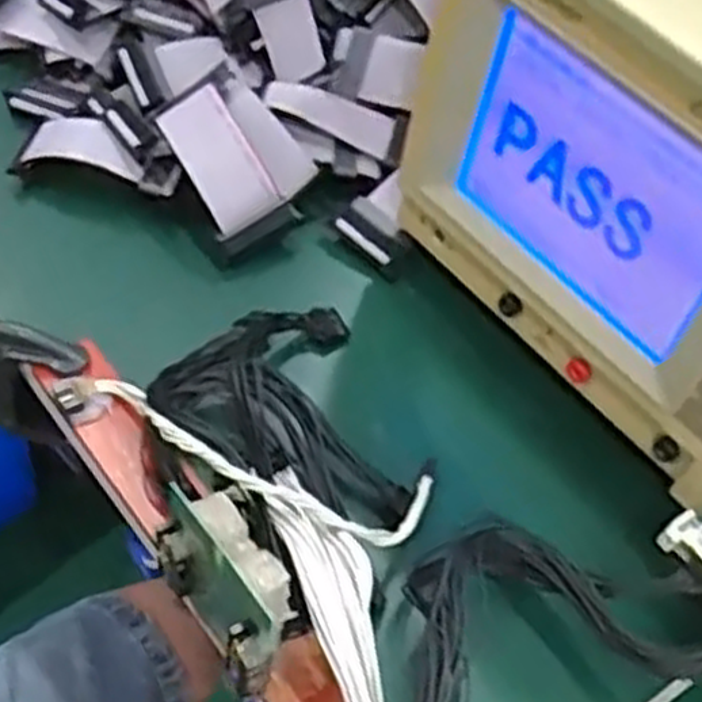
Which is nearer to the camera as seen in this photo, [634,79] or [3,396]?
[634,79]

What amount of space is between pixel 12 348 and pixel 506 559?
237 millimetres

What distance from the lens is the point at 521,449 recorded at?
472mm

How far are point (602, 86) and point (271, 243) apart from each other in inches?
7.34

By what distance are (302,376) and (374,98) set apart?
0.564 feet

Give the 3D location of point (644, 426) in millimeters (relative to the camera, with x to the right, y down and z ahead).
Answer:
(122, 33, 446)

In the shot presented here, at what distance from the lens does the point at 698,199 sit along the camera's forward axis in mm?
374

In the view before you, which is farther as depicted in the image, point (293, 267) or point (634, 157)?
point (293, 267)

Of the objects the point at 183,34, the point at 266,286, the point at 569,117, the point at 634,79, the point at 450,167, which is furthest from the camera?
the point at 183,34

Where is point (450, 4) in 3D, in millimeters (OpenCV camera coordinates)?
(36, -129, 405)

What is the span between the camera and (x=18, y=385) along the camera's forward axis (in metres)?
0.47

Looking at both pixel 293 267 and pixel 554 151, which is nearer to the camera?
pixel 554 151

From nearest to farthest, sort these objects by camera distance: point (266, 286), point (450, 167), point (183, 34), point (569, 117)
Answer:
1. point (569, 117)
2. point (450, 167)
3. point (266, 286)
4. point (183, 34)

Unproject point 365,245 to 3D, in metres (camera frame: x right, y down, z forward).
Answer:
(0.006, -0.051, 0.517)

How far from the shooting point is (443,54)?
424mm

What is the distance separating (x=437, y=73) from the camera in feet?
1.42

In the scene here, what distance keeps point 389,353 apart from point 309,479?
0.09 metres

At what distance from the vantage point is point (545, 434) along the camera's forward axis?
1.553ft

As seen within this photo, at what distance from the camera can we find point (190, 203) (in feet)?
1.70

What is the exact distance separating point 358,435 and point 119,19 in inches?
10.58

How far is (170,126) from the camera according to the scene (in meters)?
0.52

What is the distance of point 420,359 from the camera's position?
491mm

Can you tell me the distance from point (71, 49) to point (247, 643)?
1.246 ft
